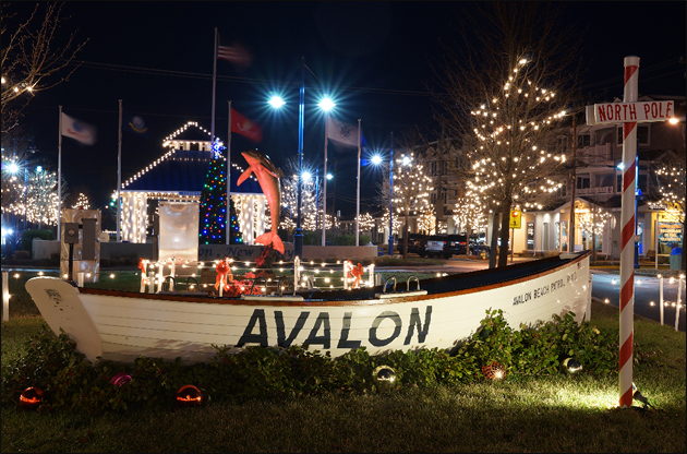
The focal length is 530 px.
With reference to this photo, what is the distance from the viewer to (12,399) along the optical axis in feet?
19.4

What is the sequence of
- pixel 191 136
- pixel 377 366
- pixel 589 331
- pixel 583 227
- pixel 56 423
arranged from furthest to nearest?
1. pixel 583 227
2. pixel 191 136
3. pixel 589 331
4. pixel 377 366
5. pixel 56 423

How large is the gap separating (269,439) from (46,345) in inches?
128

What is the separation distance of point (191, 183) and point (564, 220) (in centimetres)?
3072

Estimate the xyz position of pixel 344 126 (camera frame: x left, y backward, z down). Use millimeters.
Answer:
(-28, -27109, -5163)

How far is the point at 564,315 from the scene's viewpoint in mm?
8000

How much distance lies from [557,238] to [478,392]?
140ft

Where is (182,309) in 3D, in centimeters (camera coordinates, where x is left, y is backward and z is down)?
(179, -591, 92)

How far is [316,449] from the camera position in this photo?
4586 millimetres

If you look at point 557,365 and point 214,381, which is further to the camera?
point 557,365

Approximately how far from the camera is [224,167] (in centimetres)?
2614

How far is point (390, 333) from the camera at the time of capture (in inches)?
262

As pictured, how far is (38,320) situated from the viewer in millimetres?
10789

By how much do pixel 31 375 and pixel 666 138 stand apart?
48.0 m

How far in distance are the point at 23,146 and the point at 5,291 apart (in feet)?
143

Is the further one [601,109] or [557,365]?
[557,365]

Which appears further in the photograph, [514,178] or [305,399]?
[514,178]

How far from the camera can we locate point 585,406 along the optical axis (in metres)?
5.69

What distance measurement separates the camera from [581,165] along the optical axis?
2830 centimetres

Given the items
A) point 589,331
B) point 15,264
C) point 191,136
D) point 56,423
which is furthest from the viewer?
point 191,136

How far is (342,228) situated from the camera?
79438 mm

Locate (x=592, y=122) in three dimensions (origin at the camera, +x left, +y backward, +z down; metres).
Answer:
(-2.70, -5.74, -1.13)

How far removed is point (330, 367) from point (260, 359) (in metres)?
0.85
